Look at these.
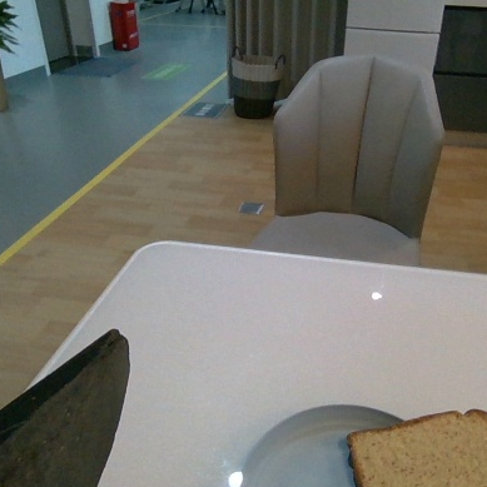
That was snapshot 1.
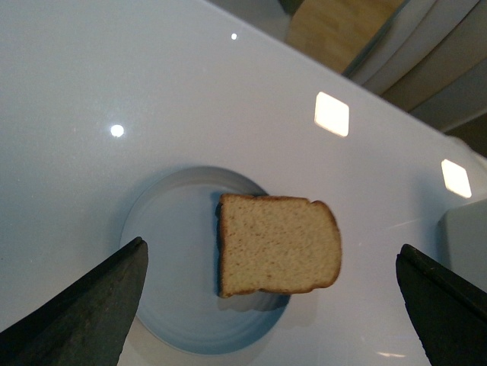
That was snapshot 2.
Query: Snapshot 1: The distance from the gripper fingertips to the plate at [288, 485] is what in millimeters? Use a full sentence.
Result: The plate at [288, 485] is located 397 millimetres from the end effector's fingertips.
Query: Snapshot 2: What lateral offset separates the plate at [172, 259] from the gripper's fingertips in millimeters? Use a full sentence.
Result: The horizontal offset in the image from the tool tip to the plate at [172, 259] is 85 millimetres to the left.
